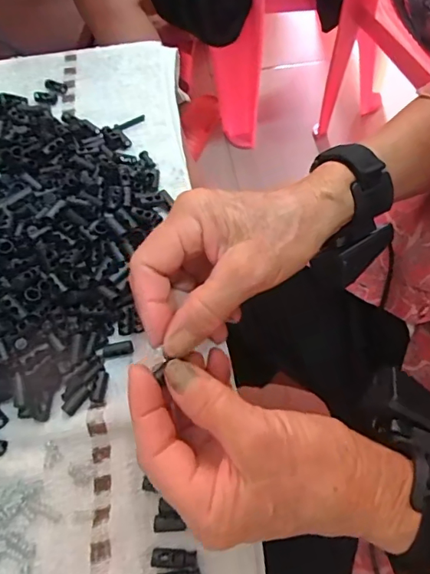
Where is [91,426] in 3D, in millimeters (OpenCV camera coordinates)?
(-73, 83, 326)

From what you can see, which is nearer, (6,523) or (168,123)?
(6,523)

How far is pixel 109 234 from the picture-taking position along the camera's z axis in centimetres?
36.4

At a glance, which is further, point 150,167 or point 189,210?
point 150,167

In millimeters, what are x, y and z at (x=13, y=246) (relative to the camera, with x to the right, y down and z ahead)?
(-131, -30, 342)

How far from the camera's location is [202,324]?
0.271m

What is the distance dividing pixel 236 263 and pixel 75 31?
1242 millimetres

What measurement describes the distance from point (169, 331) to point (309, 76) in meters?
1.044

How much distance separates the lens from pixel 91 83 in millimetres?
444

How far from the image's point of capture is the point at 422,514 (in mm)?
243

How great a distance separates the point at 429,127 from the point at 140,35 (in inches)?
23.55

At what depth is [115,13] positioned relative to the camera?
0.711 meters

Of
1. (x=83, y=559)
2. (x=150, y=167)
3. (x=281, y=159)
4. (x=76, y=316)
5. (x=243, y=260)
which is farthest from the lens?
(x=281, y=159)

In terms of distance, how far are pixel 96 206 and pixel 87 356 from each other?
108 millimetres

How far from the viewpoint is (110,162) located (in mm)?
394

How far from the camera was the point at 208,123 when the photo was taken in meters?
0.974

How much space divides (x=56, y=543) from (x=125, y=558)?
0.136 feet

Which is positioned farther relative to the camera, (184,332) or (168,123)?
(168,123)

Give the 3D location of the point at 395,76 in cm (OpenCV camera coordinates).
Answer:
(40.4, -47.6, 100.2)

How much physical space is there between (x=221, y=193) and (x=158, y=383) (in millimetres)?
108

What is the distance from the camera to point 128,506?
308 mm

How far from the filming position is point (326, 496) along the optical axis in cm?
23.3

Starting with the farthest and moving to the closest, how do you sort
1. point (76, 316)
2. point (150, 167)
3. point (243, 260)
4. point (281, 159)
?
point (281, 159), point (150, 167), point (76, 316), point (243, 260)
